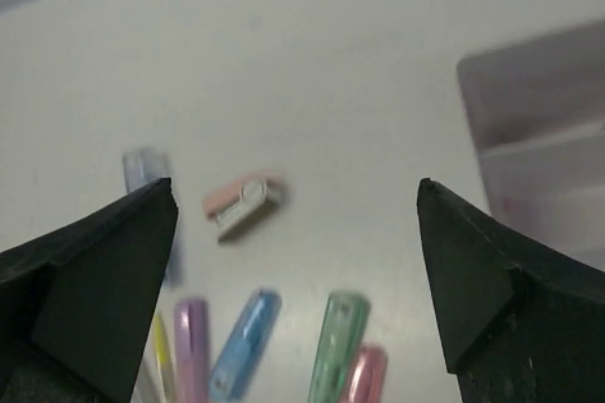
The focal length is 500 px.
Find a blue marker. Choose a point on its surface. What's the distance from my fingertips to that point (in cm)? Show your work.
Where the fingertips would meet: pixel (294, 192), depth ≈ 14.9 cm
Blue marker: pixel (239, 358), depth ≈ 37.2 cm
Ahead = object depth - fingertip depth = 37.2 - 14.9 = 22.3 cm
Right of the fingertips ≈ -5.0 cm
Down from the fingertips ≈ 15.3 cm
Distance = √(ahead² + right² + down²) = √(22.3² + (-5.0)² + 15.3²) = 27.5 cm
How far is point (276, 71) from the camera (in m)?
0.467
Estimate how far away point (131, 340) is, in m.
0.115
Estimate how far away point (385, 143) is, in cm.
39.9
